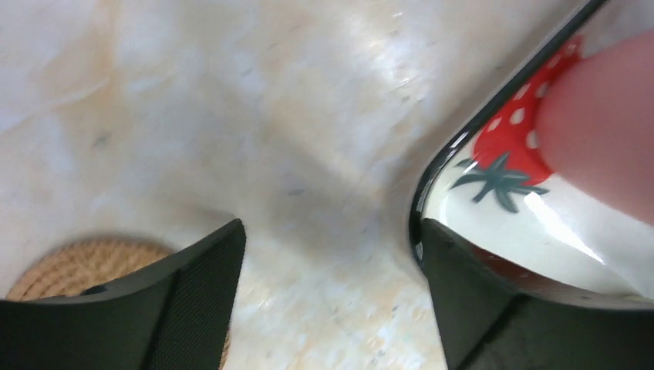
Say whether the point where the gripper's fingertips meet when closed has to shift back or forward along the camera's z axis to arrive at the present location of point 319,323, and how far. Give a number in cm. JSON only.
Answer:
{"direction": "forward", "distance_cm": 2.5}

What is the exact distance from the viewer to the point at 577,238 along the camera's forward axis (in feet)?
0.604

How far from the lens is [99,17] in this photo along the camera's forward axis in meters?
0.128

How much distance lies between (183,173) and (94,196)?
0.127 feet

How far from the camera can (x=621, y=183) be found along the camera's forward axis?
124 mm

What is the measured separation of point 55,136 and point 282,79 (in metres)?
0.096

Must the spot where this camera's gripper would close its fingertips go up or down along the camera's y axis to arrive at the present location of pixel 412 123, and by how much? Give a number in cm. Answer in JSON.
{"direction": "up", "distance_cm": 4.8}

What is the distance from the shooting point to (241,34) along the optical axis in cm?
13.7

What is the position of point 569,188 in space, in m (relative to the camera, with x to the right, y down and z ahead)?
(0.126, 0.002, 0.176)

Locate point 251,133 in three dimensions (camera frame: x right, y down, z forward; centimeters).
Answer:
(-3.6, -2.3, 14.7)

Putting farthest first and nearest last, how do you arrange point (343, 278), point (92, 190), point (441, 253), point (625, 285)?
point (625, 285), point (343, 278), point (92, 190), point (441, 253)

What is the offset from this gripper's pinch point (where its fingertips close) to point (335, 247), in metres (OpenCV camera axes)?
(0.001, 0.011, 0.016)

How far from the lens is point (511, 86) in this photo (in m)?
0.144

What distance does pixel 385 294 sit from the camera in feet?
0.578

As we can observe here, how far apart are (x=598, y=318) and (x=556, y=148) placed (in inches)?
4.94

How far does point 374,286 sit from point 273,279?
5.2 centimetres

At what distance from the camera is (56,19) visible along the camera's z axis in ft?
0.413

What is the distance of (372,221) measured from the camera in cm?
16.5

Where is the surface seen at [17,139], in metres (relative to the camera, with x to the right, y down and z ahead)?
(-0.127, -0.018, 0.133)

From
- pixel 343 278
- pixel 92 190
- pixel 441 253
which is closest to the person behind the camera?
pixel 441 253

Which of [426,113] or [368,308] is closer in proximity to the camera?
[426,113]

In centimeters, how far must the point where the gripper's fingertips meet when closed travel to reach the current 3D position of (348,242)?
2.1

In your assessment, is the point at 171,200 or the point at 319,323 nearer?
the point at 171,200

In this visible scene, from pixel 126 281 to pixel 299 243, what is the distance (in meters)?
0.088

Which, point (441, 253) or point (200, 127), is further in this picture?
point (200, 127)

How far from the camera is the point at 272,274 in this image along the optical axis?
0.164 m

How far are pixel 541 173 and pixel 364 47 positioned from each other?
111 millimetres
